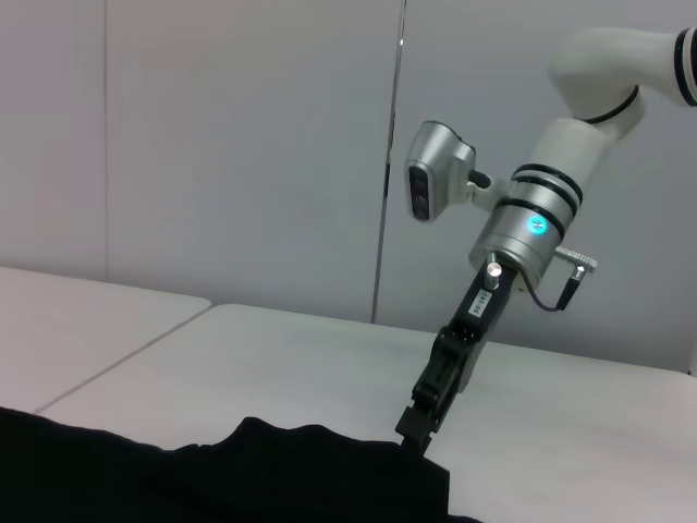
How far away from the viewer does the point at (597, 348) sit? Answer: approx. 813 mm
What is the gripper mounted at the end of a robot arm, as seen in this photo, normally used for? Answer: It is normally used for grasping and holding objects.
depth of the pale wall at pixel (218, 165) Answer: approx. 858 mm
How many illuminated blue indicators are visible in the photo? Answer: One indicator.
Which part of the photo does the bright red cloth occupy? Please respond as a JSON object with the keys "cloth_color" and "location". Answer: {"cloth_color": "black, not bright red", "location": "bottom left and bottom center"}
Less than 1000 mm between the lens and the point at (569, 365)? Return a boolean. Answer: true
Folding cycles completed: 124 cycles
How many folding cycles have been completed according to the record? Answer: According to the record, 124 cycles have been completed.
